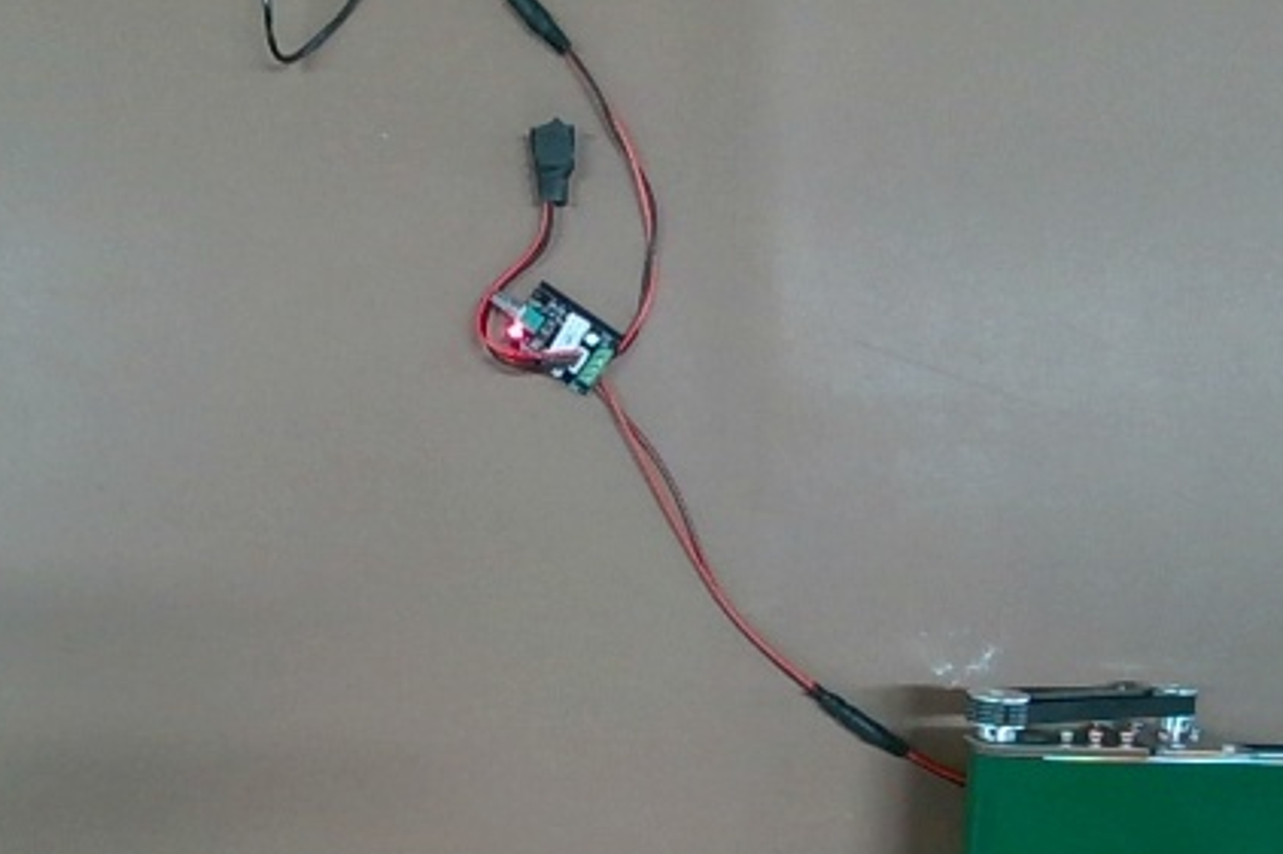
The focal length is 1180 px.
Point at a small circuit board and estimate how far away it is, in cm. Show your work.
Pixel: (557, 329)
Edge pixels: (523, 311), (606, 367)
Size in pixels = sqrt((606 - 523)^2 + (367 - 311)^2) = 100 px
Real size ≈ 4.9 cm
Depth = focal length * real size / size in pixels = 1180 * 4.9 / 100 = 57.8 cm
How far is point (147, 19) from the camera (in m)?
0.562
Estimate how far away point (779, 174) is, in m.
0.577
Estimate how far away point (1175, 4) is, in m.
0.573
